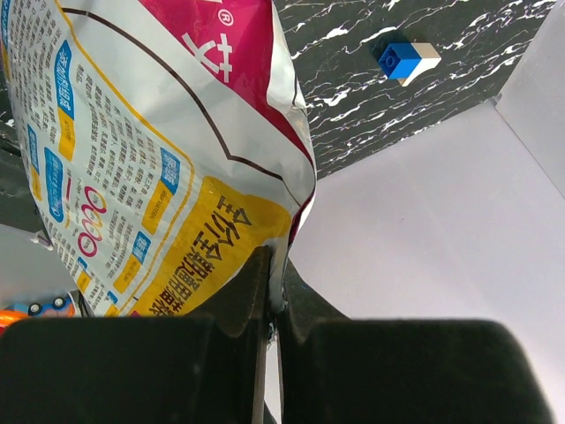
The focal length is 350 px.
pixel (160, 305) observed depth (millimetres): 211
closer to camera (pixel (130, 230) vs pixel (513, 274)): pixel (130, 230)
further back: pixel (380, 85) or pixel (221, 120): pixel (380, 85)
pixel (171, 217) z-depth (millimetres): 177
pixel (127, 170) z-depth (millimetres): 177
3D dist pixel (160, 305) to pixel (221, 120) (millimetres): 122
estimated 3D distance, pixel (127, 170) to pixel (130, 230) (millimetres): 39
